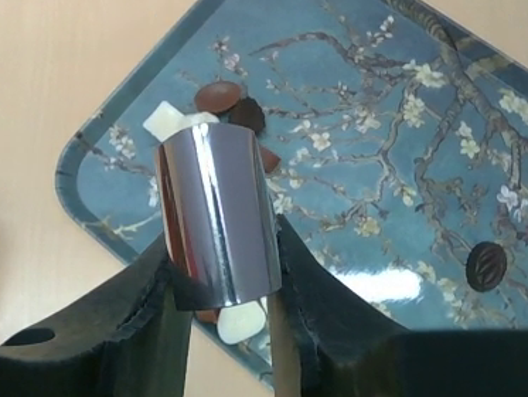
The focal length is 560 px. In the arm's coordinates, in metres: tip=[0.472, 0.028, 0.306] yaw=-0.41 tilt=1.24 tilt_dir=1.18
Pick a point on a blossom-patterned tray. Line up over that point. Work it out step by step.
Blossom-patterned tray: pixel (422, 145)
Spot straight below the gripper: (231, 229)
Offset right in the image ≈ 0.128 m
Offset up in the image ≈ 0.125 m
Image right, in the arm's axes = (cos(yaw), sin(yaw)) = (cos(-0.41), sin(-0.41)) = (0.917, -0.399)
Image up, in the arm's axes = (-sin(yaw), cos(yaw)) = (0.399, 0.917)
Move = offset right * image right + offset up * image up = 0.128 * (0.917, -0.399) + 0.125 * (0.399, 0.917) = (0.167, 0.064) m
Goal = tip + move = (0.472, 0.028) + (0.167, 0.064) = (0.639, 0.092) m
Distance to move = sqrt(0.167^2 + 0.064^2) = 0.179 m
Already lined up (within 0.02 m)? 0.179 >= 0.02, so no
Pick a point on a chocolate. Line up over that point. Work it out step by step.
Chocolate: pixel (484, 267)
Spot straight below the gripper: (231, 229)
Offset right in the image ≈ 0.158 m
Offset up in the image ≈ 0.030 m (as if seen from straight overhead; perspective puts the point's pixel below the landing spot)
Image right, in the arm's axes = (cos(yaw), sin(yaw)) = (cos(-0.41), sin(-0.41)) = (0.917, -0.399)
Image up, in the arm's axes = (-sin(yaw), cos(yaw)) = (0.399, 0.917)
Move = offset right * image right + offset up * image up = 0.158 * (0.917, -0.399) + 0.030 * (0.399, 0.917) = (0.157, -0.036) m
Goal = tip + move = (0.472, 0.028) + (0.157, -0.036) = (0.629, -0.008) m
Distance to move = sqrt(0.157^2 + (-0.036)^2) = 0.161 m
Already lined up (within 0.02 m)? 0.161 >= 0.02, so no
